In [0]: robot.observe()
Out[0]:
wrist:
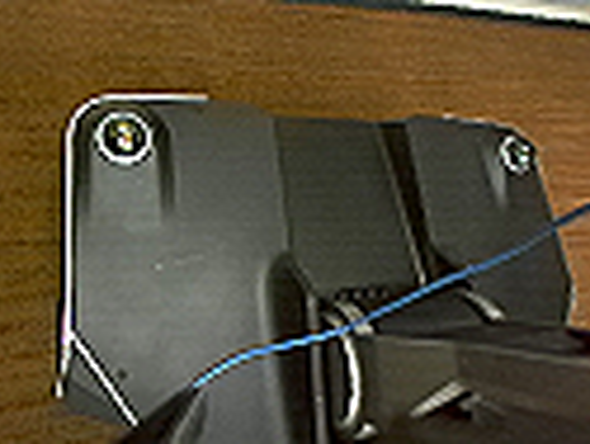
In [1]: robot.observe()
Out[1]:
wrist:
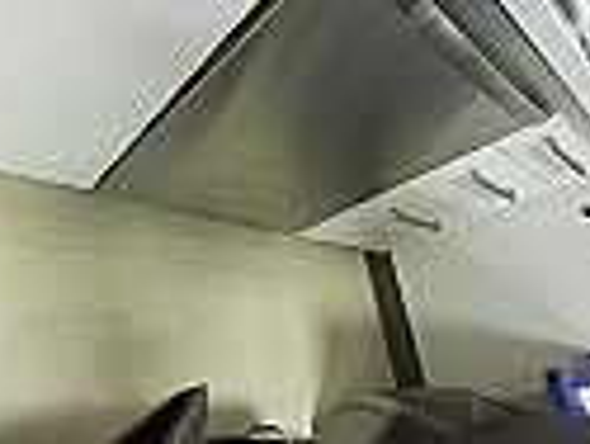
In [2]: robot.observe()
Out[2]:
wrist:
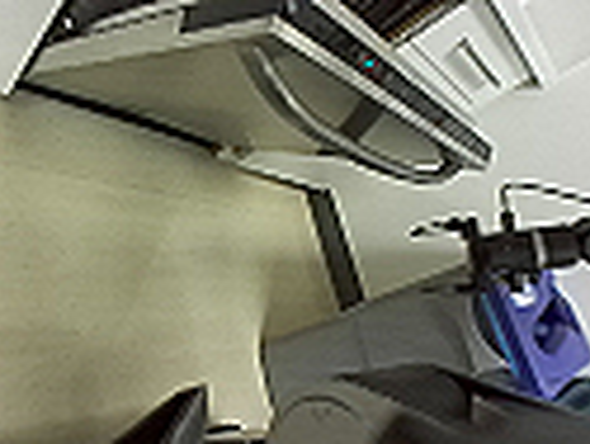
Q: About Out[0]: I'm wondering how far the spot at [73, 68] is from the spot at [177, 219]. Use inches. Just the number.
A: 17.6
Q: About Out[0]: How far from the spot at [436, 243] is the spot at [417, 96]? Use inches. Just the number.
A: 12.3
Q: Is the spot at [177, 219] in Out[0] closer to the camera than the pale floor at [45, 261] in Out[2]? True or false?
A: true
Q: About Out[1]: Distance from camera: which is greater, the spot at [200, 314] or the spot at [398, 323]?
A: spot at [398, 323]
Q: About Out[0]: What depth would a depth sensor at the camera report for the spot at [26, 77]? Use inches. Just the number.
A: 26.5
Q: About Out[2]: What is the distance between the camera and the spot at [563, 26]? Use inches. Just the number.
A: 46.5
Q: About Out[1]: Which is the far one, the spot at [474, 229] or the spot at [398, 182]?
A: spot at [474, 229]
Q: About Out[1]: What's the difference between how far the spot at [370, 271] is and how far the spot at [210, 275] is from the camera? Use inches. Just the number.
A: 20.3
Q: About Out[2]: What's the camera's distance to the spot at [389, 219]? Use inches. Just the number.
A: 58.8
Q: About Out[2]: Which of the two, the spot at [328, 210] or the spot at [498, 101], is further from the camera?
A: spot at [328, 210]
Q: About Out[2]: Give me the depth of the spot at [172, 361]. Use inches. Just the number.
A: 41.3
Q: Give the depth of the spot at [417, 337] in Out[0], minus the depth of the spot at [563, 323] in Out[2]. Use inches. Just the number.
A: -21.1
